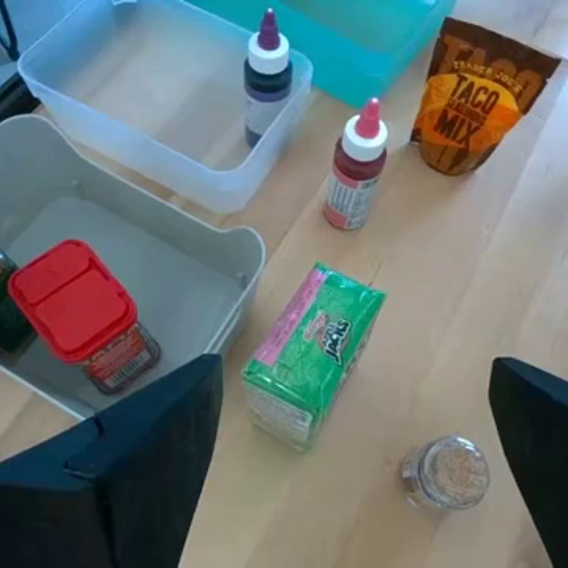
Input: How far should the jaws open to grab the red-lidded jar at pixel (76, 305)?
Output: 47 millimetres or so.
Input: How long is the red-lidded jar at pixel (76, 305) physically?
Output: About 95 millimetres, I think.
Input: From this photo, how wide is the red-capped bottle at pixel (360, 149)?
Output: Somewhere near 32 millimetres.
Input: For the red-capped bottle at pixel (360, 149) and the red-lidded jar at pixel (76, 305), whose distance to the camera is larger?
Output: It's the red-capped bottle.
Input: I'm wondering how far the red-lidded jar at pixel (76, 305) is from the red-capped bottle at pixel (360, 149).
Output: 189 millimetres or so.
